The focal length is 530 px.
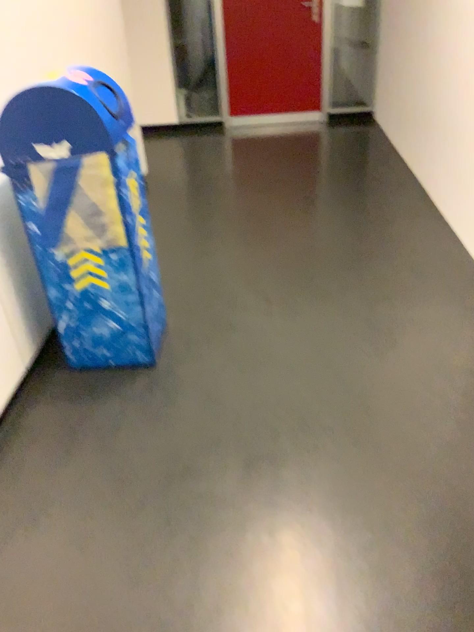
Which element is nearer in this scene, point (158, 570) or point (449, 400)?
point (158, 570)

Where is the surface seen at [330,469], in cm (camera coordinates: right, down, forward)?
(30, 51, 167)

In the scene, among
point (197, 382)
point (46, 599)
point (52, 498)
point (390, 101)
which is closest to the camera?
point (46, 599)

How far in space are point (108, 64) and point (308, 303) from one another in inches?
81.1

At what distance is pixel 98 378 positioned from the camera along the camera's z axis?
2.14 metres

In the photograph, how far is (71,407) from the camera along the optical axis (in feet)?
6.57

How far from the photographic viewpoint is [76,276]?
196 cm

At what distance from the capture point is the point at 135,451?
1789 millimetres

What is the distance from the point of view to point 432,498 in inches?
61.1

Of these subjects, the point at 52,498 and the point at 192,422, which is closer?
the point at 52,498

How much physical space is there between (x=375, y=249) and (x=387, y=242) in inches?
4.6

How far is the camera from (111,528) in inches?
60.7

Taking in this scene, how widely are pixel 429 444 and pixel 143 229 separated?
4.04ft

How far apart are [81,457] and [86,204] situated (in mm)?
859

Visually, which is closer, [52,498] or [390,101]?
[52,498]

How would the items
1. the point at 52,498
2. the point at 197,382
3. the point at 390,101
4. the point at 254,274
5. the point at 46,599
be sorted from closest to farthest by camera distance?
1. the point at 46,599
2. the point at 52,498
3. the point at 197,382
4. the point at 254,274
5. the point at 390,101

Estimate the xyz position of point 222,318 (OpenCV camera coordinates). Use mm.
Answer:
(-64, 44, 2467)

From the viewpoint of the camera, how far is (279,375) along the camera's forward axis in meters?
2.08

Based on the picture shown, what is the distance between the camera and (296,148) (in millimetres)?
4840

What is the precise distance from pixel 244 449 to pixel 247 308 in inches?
35.1

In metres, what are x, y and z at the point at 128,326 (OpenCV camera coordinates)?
(-0.42, 0.07, 2.06)

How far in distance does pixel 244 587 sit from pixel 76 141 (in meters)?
1.40

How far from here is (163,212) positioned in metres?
3.63
